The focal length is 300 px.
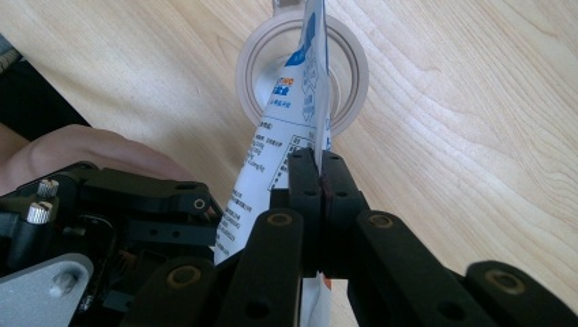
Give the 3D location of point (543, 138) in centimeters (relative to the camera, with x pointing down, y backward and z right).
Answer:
(-2.3, -27.3, 23.6)

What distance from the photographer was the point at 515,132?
0.272 metres

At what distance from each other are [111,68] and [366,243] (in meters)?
0.283

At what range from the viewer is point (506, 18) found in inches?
10.26

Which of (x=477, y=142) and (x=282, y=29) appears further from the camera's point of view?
(x=477, y=142)

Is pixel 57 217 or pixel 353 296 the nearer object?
pixel 353 296

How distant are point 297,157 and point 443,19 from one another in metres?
0.231

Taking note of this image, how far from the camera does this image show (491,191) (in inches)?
10.97

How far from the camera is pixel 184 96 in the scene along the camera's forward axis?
0.876 feet

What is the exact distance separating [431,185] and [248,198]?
205 millimetres

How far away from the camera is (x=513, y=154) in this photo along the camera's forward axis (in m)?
0.275

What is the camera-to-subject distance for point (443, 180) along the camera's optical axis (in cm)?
27.7

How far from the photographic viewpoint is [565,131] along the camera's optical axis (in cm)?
27.2

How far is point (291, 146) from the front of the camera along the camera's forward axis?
13.9cm

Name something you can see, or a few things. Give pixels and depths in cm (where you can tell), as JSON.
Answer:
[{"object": "pouch", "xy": [273, 156], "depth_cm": 14.3}, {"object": "clear glass", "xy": [355, 75]}]

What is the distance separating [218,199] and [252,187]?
14.6 cm

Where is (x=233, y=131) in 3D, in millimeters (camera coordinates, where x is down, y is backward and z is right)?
(-29, -271, -50)

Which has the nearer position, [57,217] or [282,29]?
[57,217]
